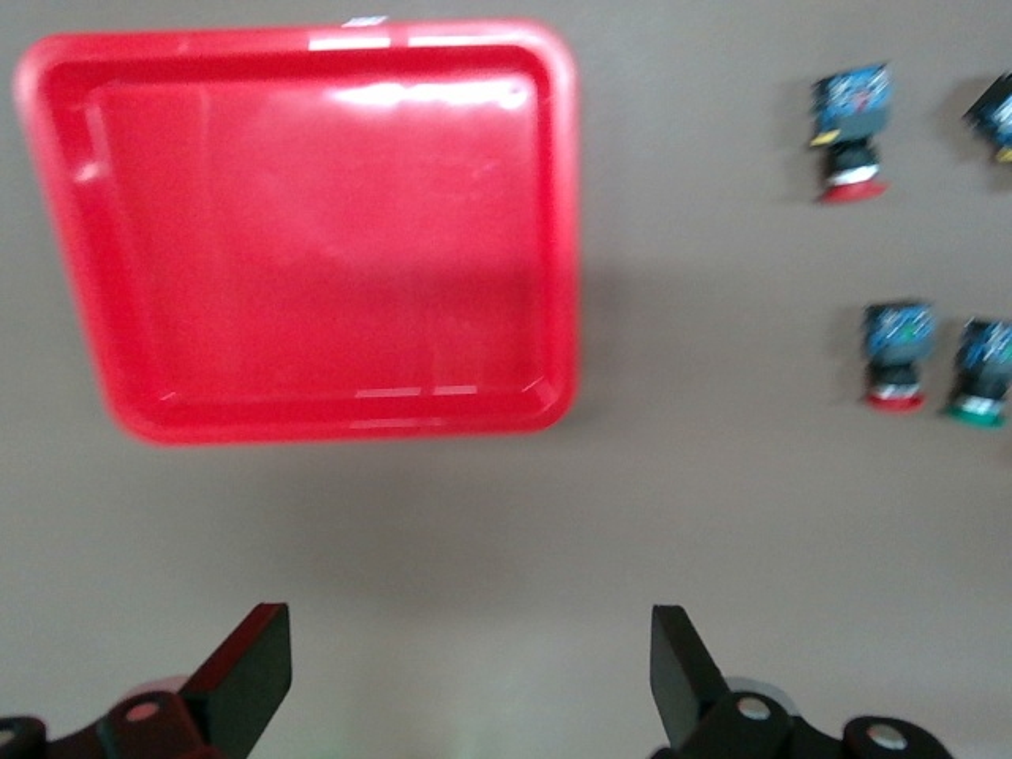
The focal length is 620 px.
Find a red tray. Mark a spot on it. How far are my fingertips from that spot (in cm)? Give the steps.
Where the fingertips would meet: pixel (472, 618), depth ≈ 16.4 cm
Red tray: pixel (318, 220), depth ≈ 41.5 cm
Ahead = object depth − fingertip depth = 41.5 − 16.4 = 25.1 cm
Right of the fingertips ≈ -12.0 cm
Down from the fingertips ≈ -17.5 cm
Distance = √(ahead² + right² + down²) = √(25.1² + (-12.0)² + (-17.5)²) = 32.9 cm
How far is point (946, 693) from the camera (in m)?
0.575
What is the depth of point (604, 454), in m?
0.483
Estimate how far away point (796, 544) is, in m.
0.515
